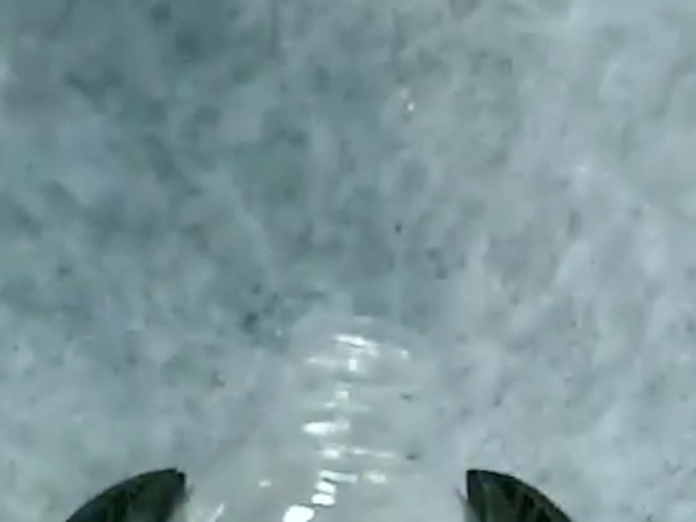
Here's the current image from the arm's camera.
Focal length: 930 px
How far does the point at [83, 102] lie from the point of view of this shot?
A) 13 centimeters B) 20 centimeters C) 8 centimeters D) 32 centimeters
A)
Calculate the distance from the point at [83, 102] to the point at [547, 38].
A) 4 centimeters B) 3 centimeters C) 2 centimeters D) 6 centimeters
D)
In this picture, how far from the camera is the point at [255, 328]?
A) 7 centimeters B) 14 centimeters C) 3 centimeters
B)
How much is the distance from the point at [69, 135] to the point at [527, 264]?
A) 7 centimeters B) 3 centimeters C) 5 centimeters D) 2 centimeters
A)
Looking at this photo, what's the depth of the point at [421, 83]?
A) 41 centimeters B) 13 centimeters C) 23 centimeters D) 8 centimeters
B)
The point at [388, 268] from the point at [255, 328], distance?
A) 1 centimeter B) 2 centimeters
B)
